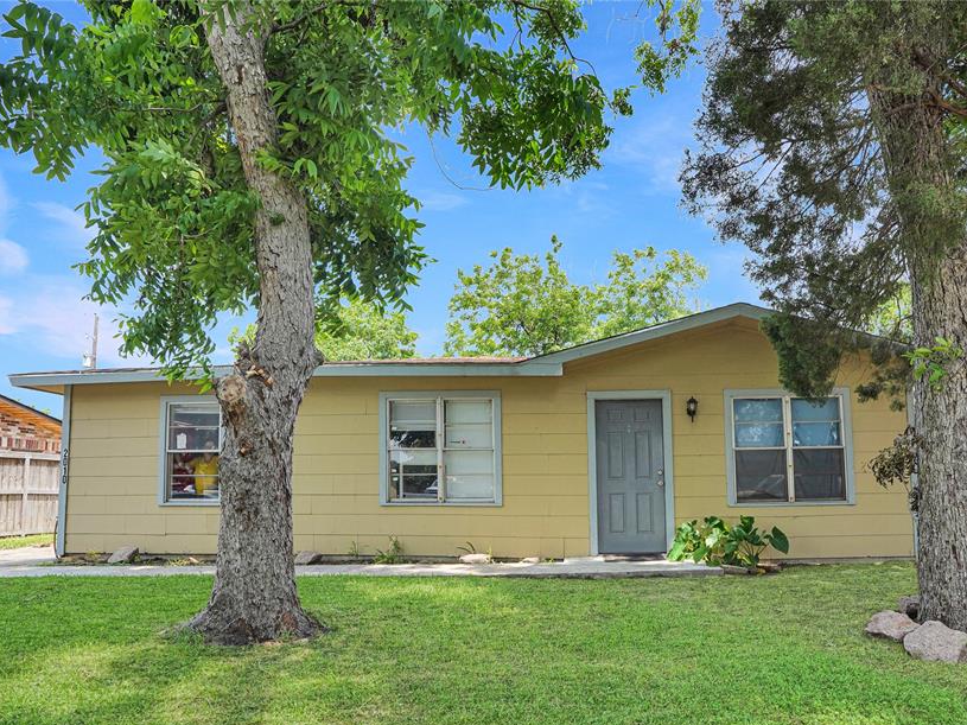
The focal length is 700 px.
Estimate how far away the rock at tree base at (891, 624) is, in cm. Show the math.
Endpoints: (870, 618), (916, 627)
Real size ≈ 32.0 cm
Apparent size = √((916 − 870)² + (627 − 618)²) = 47 px
Distance from the camera = focal length × real size / apparent size = 700 × 32.0 / 47 = 476.6 cm
